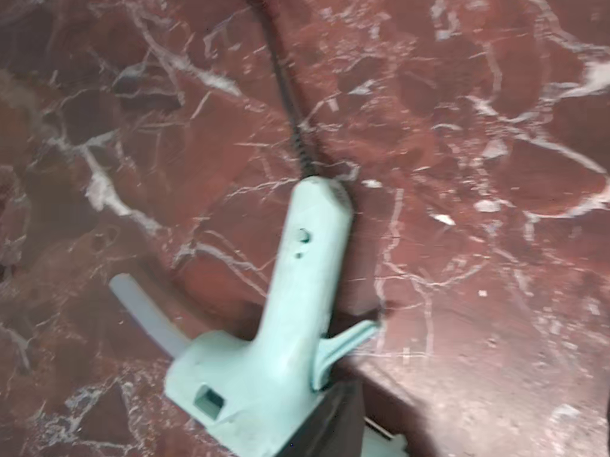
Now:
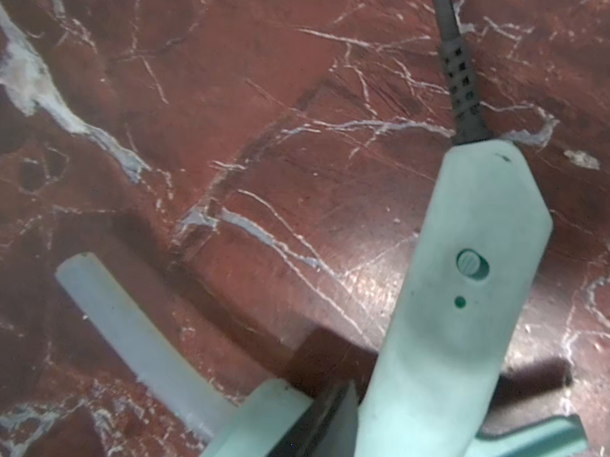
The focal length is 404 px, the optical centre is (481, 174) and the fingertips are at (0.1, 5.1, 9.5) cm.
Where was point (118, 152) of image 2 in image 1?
[144, 222]
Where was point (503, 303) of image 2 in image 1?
[320, 253]
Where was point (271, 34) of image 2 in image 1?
[220, 148]
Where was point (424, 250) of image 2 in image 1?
[284, 235]
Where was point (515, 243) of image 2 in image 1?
[323, 221]
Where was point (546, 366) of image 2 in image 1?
[370, 303]
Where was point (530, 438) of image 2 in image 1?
[351, 333]
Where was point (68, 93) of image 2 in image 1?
[121, 194]
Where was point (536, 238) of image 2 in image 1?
[333, 219]
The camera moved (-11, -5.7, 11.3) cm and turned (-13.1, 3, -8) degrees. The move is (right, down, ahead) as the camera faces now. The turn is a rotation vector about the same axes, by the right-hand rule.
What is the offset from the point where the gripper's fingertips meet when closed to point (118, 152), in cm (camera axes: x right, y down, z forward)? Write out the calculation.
Match in image 1: (144, 222)
Lens distortion: small, but non-square pixels can throw off triangulation
Depth by eye ≈ 14.8 cm
Right of the camera = (x - centre x) * depth / focal length = (118 - 481) * 14.8 / 404 = -13.3 cm
Down from the camera = (y - centre y) * depth / focal length = (152 - 174) * 14.8 / 404 = -0.8 cm
From the fingertips = (right, down, depth) - fingertips = (-13.3, -0.8, 14.8) - (0.1, 5.1, 9.5) = (-13.4, -5.9, 5.3) cm
Between the fingers? no
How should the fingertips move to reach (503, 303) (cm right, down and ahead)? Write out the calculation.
Match in image 1: (320, 253)
Lens distortion: small
With the camera's turn undone = (320, 253) rotated by (13.1, -3, 8) degrees = (294, 136)
Parallax in x = 294 - 503 = -209 px
Pixels from centre = 294 - 481 = -187 px
Depth = (focal length * move right - pixels from centre * move ahead) / parallax = (404 * (-11) - (-187) * 11.3) / (-209) = (-4444 - (-2113.1)) / (-209) = -2330.9 / (-209) = 11.2 cm
Right of the camera ≈ 0.6 cm
Down from the camera ≈ 3.3 cm
From the fingertips = (right, down, depth) - fingertips = (0.6, 3.3, 11.2) - (0.1, 5.1, 9.5) = (0.5, -1.8, 1.7) cm
Between the fingers? no
